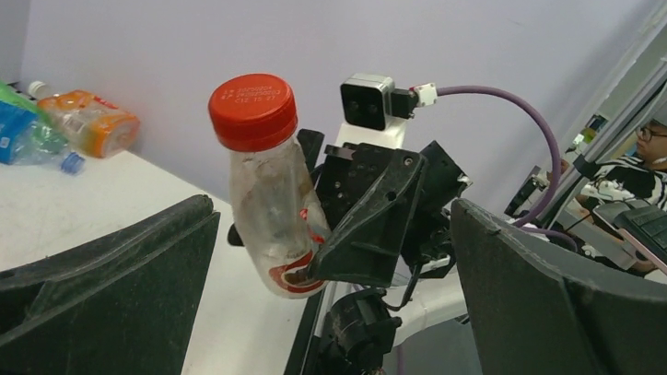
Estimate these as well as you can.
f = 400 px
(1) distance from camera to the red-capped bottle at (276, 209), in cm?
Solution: 21.0 cm
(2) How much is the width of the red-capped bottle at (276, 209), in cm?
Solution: 4.4 cm
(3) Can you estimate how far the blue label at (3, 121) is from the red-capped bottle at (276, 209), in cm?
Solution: 64.8 cm
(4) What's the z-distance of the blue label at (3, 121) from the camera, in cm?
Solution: 61.5 cm
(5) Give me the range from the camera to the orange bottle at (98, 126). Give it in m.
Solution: 0.704 m
